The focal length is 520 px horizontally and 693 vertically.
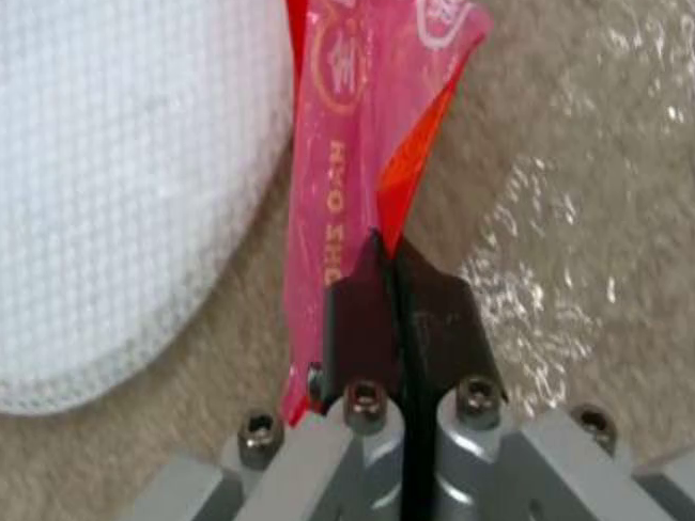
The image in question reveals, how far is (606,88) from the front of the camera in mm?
154

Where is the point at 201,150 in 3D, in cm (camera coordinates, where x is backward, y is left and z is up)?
(-13.9, 3.9, 2.2)

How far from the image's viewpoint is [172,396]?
14.6cm

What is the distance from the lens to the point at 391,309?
0.115 m

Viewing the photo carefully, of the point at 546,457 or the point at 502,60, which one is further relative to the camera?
the point at 502,60

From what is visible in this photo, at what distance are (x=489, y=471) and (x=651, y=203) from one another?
0.100 metres

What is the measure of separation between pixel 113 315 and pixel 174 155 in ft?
0.117

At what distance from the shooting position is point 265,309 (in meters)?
0.148

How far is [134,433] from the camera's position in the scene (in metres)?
0.145

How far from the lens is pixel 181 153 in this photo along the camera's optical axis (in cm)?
13.9

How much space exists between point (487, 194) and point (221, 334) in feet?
0.268

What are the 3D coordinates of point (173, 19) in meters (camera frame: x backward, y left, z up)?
(-0.139, 0.047, 0.049)

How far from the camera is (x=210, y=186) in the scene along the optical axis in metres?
0.139

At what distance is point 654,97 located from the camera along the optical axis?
0.506 feet

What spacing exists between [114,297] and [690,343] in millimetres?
161

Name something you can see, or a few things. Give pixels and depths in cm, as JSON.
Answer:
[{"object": "red wrapper", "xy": [361, 98], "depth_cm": 13.0}]
